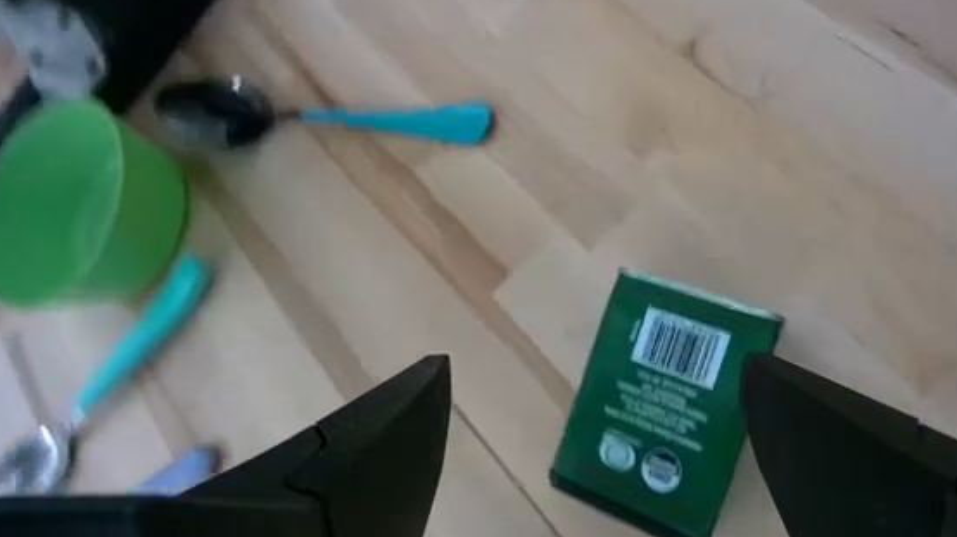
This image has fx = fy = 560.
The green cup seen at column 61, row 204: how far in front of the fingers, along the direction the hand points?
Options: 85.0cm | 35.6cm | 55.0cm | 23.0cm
23.0cm
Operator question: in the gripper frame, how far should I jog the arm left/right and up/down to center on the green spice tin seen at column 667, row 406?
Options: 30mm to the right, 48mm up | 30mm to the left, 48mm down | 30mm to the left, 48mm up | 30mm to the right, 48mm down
30mm to the right, 48mm down
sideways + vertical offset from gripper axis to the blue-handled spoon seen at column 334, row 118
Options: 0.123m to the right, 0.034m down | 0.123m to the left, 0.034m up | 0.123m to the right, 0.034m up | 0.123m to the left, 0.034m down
0.123m to the left, 0.034m up
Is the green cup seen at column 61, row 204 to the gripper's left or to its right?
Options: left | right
left
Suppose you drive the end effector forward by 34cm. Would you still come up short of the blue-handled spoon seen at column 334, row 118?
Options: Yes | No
No
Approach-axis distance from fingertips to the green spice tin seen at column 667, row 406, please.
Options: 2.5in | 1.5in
2.5in
